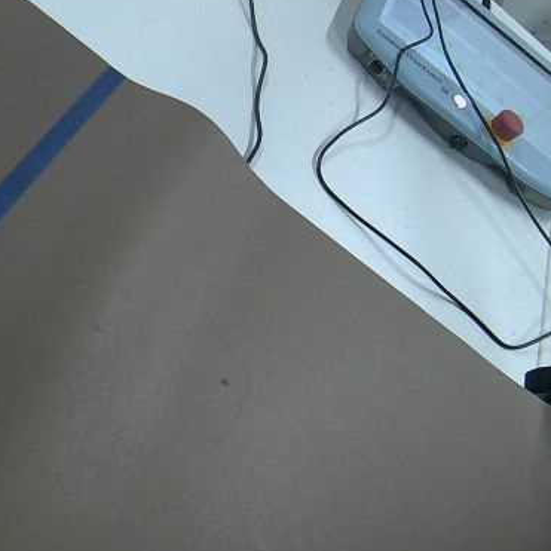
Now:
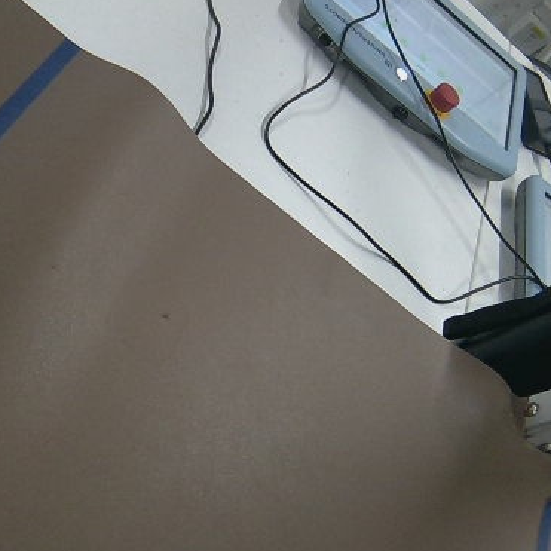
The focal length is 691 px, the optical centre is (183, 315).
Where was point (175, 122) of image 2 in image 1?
[233, 159]
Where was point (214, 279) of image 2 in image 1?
[279, 336]
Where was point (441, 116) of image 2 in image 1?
[504, 145]
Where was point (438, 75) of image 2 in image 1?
[498, 101]
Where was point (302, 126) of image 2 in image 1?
[355, 159]
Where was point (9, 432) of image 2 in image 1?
[47, 532]
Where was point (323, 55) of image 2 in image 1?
[374, 83]
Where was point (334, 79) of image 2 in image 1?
[388, 108]
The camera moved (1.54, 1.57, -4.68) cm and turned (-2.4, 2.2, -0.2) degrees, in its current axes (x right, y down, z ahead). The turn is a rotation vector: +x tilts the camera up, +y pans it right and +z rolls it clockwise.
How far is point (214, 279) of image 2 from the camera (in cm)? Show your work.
Same point in image 1: (279, 336)
Lens distortion: small
With the camera's turn undone = (279, 336) rotated by (2.4, -2.2, 0.2) degrees = (252, 307)
Shift in x = 252 − 214 = 38 px
Pixels from centre = 252 − 183 = 69 px
Depth = (focal length × move right − pixels from centre × move ahead) ÷ shift = (691 × 1.54 − 69 × (-4.68)) ÷ 38 = (1064.14 − (-322.92)) ÷ 38 = 1387.06 ÷ 38 = 36.5 cm
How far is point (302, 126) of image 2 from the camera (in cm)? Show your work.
Same point in image 1: (355, 159)
Lens distortion: small
With the camera's turn undone = (355, 159) rotated by (2.4, -2.2, 0.2) degrees = (329, 130)
Shift in x = 329 − 302 = 27 px
Pixels from centre = 329 − 183 = 146 px
Depth = (focal length × move right − pixels from centre × move ahead) ÷ shift = (691 × 1.54 − 146 × (-4.68)) ÷ 27 = (1064.14 − (-683.28)) ÷ 27 = 1747.42 ÷ 27 = 64.7 cm
